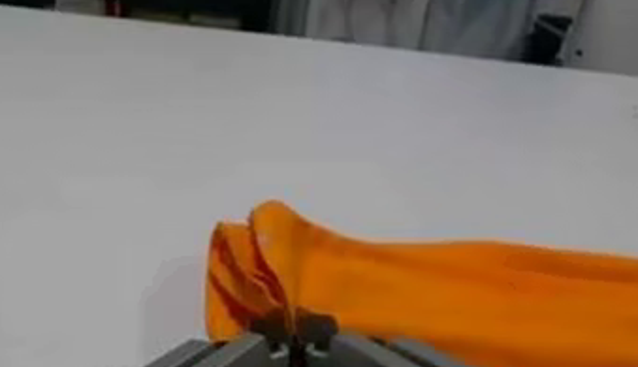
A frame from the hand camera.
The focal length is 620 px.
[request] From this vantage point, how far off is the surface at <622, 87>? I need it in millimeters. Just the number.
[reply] 705
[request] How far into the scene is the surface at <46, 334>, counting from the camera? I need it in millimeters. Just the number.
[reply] 227
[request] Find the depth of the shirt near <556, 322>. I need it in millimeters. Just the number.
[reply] 275
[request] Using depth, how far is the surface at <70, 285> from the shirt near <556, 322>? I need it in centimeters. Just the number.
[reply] 20.8
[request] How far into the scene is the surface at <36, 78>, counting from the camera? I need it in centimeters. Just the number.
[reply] 46.2
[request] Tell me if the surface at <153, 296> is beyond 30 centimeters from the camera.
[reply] no
